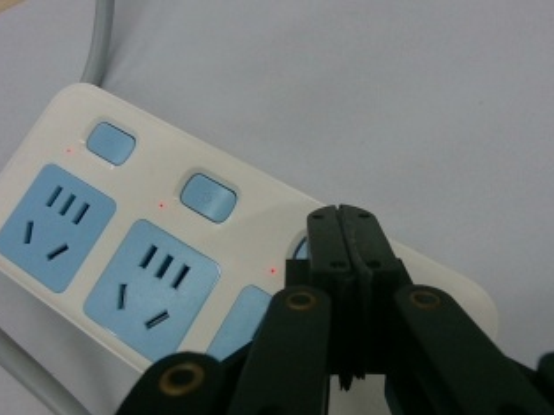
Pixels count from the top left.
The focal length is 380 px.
Prompt: Teleop here, how wide is the blue button located at 110,143 so I can set the jaws, in m?
Response: About 0.011m across.

Prompt: Distance of the white power strip from the lens, in m?
Response: 0.120m or so.

Prompt: At what distance from the camera does the blue button located at 110,143 appear, in m?
Response: Estimated at 0.130m.

